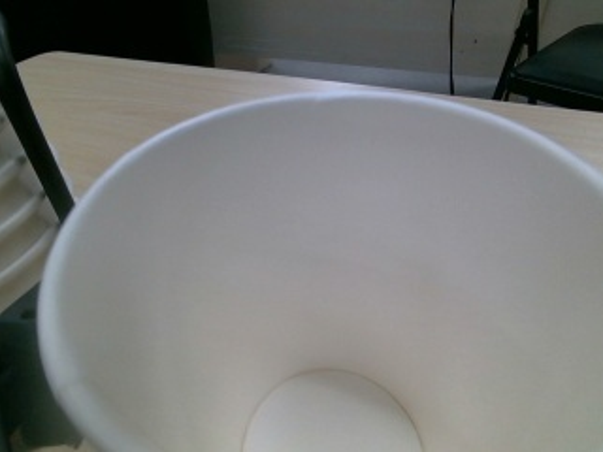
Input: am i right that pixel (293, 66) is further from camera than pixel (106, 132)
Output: yes
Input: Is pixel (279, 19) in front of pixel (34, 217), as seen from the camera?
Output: no
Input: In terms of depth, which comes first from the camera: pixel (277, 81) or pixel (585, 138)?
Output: pixel (585, 138)
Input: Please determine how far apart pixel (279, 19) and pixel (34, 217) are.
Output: 63.4 inches
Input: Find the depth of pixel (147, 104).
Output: 14.3 inches
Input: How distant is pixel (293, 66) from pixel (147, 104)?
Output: 53.6 inches
